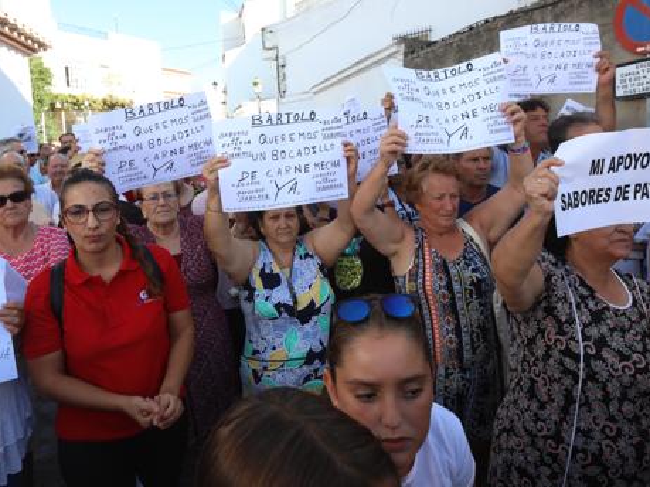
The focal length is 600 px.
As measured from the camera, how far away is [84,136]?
3.55m

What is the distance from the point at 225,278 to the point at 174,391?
2.78 ft

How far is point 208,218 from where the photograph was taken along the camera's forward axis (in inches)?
113

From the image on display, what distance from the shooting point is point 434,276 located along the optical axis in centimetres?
272

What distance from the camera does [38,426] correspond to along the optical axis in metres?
4.56

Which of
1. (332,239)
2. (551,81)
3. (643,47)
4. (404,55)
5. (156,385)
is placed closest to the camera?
(156,385)

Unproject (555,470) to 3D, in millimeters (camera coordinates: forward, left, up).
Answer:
(2127, -808, -797)

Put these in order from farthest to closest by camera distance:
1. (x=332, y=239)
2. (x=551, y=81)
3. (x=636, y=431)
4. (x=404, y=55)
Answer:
1. (x=404, y=55)
2. (x=551, y=81)
3. (x=332, y=239)
4. (x=636, y=431)

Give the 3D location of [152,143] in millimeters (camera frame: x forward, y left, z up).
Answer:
(3465, 1014, 586)

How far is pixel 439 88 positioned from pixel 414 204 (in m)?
0.64

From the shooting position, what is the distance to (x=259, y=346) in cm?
286

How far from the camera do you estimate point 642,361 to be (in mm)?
2027

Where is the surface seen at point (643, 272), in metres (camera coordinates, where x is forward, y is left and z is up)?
(2.98, -1.55, -0.14)

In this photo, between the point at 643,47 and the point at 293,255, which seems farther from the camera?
the point at 643,47

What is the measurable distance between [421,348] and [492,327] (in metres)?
1.19

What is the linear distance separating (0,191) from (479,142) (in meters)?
2.48

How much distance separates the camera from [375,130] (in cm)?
372

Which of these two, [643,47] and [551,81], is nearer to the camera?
[551,81]

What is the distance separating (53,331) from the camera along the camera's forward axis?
2363 mm

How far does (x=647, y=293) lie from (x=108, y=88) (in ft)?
121

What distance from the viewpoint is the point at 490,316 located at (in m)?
2.78

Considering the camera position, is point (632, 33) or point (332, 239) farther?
point (632, 33)

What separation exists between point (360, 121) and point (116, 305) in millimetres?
1910
